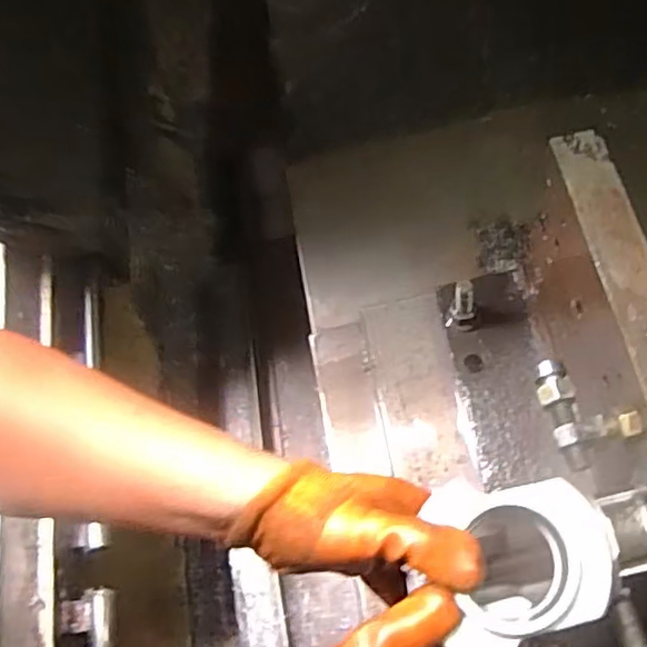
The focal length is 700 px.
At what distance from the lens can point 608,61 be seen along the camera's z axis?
1.193 meters

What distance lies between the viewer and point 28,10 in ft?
4.171

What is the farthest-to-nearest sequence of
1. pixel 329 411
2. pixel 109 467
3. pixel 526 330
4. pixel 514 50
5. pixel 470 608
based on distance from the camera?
pixel 514 50 > pixel 329 411 > pixel 526 330 > pixel 109 467 > pixel 470 608

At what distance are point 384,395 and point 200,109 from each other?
96.1cm

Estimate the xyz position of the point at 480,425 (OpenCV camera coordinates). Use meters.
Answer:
(0.146, 0.094, 0.627)

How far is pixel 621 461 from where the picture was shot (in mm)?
431

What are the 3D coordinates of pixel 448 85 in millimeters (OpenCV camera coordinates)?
(231, -435, 1251)

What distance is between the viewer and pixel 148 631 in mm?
1083

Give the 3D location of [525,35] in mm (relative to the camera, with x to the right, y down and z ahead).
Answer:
(346, -493, 1153)

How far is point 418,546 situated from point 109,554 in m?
0.903

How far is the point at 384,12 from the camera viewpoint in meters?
1.122

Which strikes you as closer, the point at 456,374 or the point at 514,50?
the point at 456,374

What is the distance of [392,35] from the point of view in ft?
3.867

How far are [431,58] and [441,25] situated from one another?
65 millimetres

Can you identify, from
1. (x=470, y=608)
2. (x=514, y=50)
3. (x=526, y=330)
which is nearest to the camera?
(x=470, y=608)

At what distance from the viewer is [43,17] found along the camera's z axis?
4.227 ft

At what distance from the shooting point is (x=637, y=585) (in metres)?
0.395

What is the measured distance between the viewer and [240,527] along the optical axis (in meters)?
0.413

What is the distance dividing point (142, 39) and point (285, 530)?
46.48 inches

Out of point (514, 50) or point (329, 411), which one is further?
point (514, 50)

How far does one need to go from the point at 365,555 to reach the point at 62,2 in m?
1.224

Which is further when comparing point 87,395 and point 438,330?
point 438,330

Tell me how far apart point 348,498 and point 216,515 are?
76 mm
